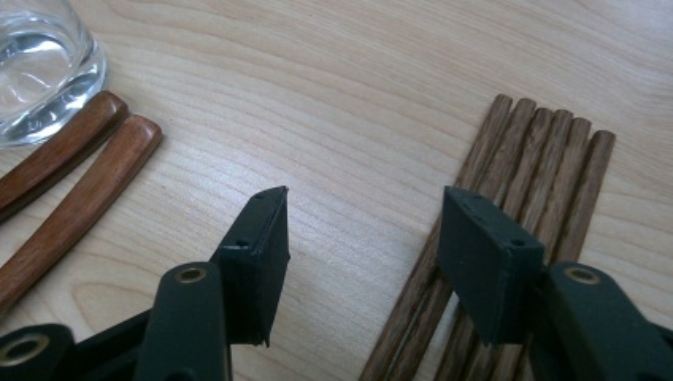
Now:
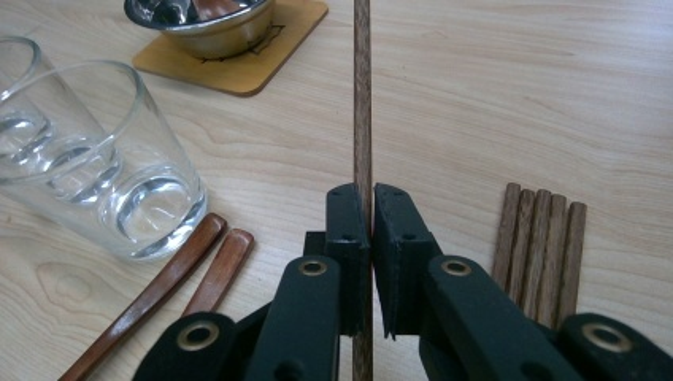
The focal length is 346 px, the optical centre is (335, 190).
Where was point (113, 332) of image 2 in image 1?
out of view
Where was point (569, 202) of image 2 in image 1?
[593, 130]
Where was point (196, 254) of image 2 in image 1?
[76, 144]
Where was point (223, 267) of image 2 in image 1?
[111, 165]
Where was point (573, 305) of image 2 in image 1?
[574, 260]
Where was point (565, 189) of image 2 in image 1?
[587, 113]
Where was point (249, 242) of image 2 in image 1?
[154, 135]
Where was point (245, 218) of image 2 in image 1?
[156, 104]
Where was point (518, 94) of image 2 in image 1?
out of view
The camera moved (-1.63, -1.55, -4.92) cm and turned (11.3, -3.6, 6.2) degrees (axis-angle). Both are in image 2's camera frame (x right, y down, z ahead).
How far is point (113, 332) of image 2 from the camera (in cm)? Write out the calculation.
Same point in image 1: out of view, so can't triangulate
Depth ≈ 16.7 cm
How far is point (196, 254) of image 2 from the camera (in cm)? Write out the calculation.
Same point in image 1: (76, 144)
Lens distortion: small
Corrected for the turn = (76, 144) rotated by (-11.3, 3.6, -6.2) degrees = (108, 239)
Shift in x = 108 − 196 = -88 px
Pixels from centre = 108 − 335 = -227 px
Depth = (focal length × move right − pixels from centre × move ahead) ÷ shift = (346 × (-1.63) − (-227) × (-4.92)) ÷ (-88) = (-563.98 − 1116.84) ÷ (-88) = -1680.82 ÷ (-88) = 19.1 cm
